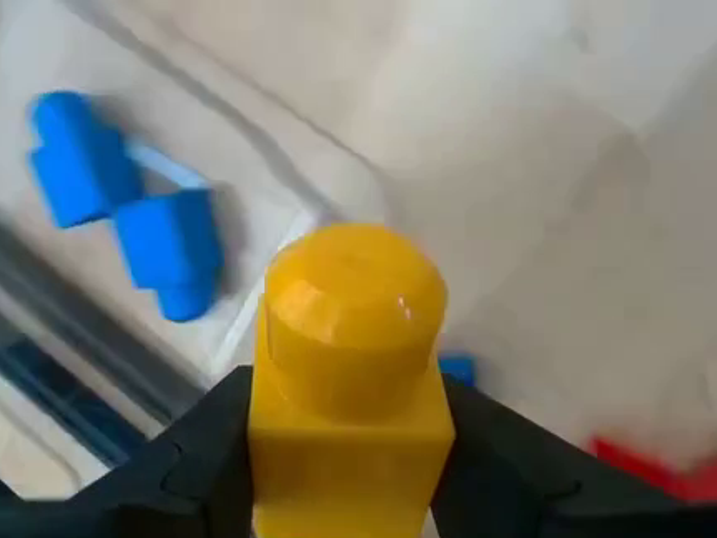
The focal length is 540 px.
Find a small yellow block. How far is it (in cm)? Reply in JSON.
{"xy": [348, 400], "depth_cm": 7.7}
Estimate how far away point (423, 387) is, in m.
0.087
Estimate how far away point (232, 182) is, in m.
0.250
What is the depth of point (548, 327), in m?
0.217
